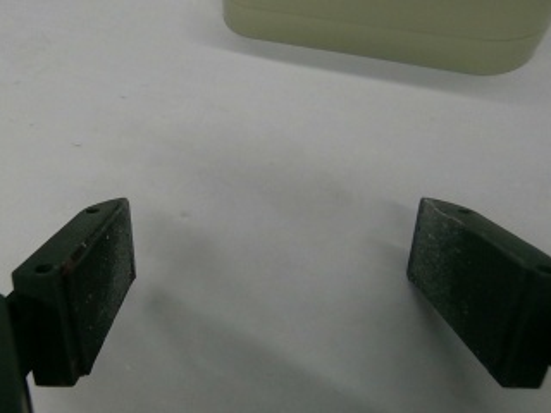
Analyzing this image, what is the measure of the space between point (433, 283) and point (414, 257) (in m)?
0.015

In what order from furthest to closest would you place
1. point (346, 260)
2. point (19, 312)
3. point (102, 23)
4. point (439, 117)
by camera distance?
1. point (102, 23)
2. point (439, 117)
3. point (346, 260)
4. point (19, 312)

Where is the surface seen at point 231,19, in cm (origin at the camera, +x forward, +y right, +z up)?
(15.5, -1.9, 7.8)

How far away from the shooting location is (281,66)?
0.149m

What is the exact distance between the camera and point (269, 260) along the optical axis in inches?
4.29

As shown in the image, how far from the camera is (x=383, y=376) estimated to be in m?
0.094

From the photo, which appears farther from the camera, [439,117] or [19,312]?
[439,117]

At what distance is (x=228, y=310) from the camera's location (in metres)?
0.102

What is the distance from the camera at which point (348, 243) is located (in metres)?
0.111

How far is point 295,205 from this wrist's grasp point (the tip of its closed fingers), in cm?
1.1

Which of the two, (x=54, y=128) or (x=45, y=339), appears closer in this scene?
(x=45, y=339)

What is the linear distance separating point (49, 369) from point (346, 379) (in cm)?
6.6

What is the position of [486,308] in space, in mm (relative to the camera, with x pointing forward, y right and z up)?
(70, 37, -18)

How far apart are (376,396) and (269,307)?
33 millimetres

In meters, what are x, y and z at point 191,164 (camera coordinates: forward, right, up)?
(0.127, -0.029, 0.015)

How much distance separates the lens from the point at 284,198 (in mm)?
119

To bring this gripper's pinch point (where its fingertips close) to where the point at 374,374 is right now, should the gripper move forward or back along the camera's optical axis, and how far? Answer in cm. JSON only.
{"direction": "back", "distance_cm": 1.9}

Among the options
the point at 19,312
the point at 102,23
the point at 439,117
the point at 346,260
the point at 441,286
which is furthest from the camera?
the point at 102,23

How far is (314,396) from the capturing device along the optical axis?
3.60 inches

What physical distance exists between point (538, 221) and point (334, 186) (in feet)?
0.187

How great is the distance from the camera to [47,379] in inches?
2.46

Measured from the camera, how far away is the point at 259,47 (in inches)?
6.10

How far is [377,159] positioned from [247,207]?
45mm

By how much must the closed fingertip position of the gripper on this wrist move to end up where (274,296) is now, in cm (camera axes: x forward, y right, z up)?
(-0.9, 0.1, -1.8)

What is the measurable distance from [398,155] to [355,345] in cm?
6.2

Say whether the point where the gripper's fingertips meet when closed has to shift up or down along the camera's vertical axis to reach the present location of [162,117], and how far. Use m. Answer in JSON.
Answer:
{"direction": "up", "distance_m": 0.040}
